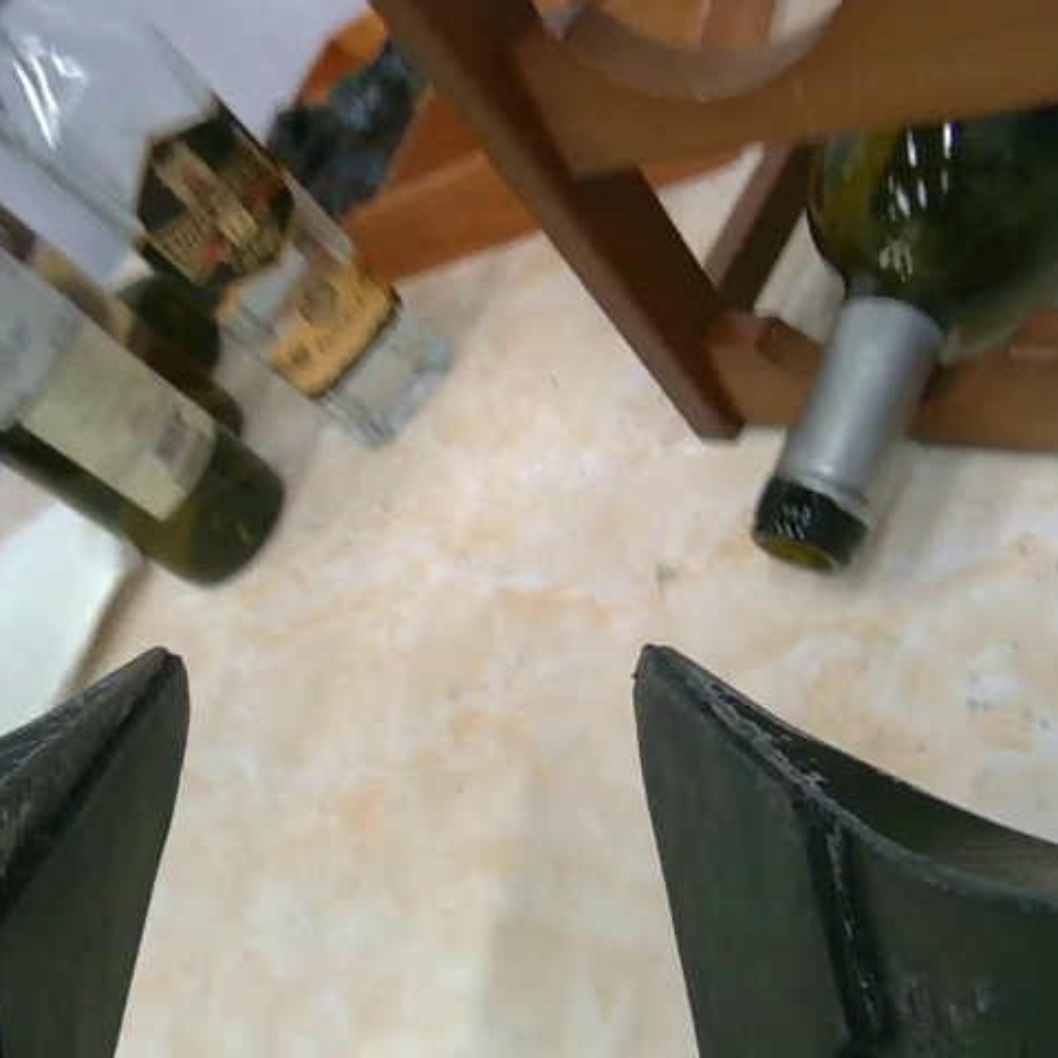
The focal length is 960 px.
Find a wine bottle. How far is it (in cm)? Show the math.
Pixel: (109, 104)
Endpoints: (121, 223), (224, 105)
Span in the image = √((224 − 121)² + (223 − 105)²) = 157 px
Actual span ≈ 5.9 cm
Depth = focal length × actual span ÷ span in the image = 960 × 5.9 ÷ 157 = 36.1 cm
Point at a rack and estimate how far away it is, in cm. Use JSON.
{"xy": [596, 98], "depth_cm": 21.9}
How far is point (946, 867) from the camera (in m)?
0.068
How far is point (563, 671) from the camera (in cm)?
31.3
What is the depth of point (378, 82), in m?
0.529
